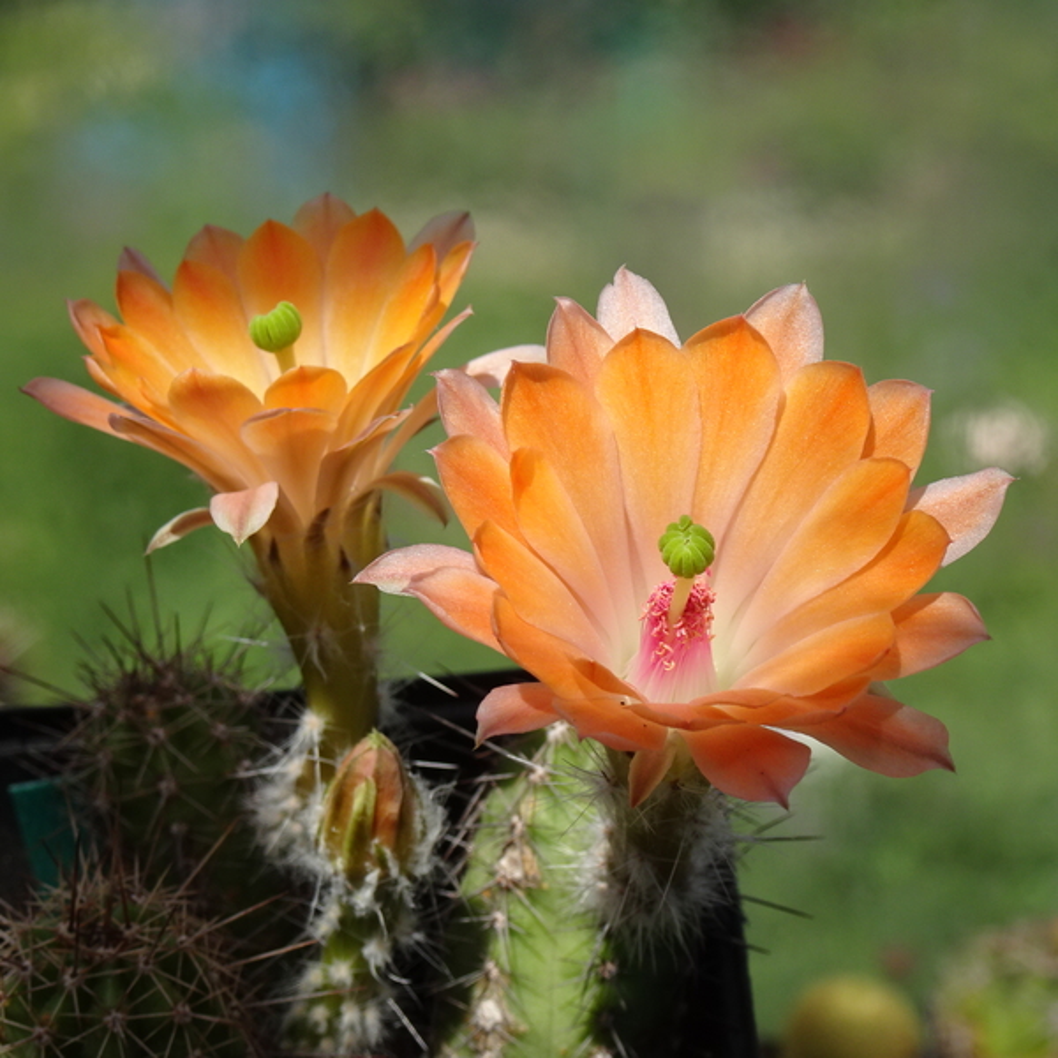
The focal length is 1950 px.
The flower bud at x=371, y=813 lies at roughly 24 centimeters from the camera.
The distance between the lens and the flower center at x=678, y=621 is 24 centimeters.
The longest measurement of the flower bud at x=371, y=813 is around 2 centimeters.
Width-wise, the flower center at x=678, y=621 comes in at 1 centimeter.
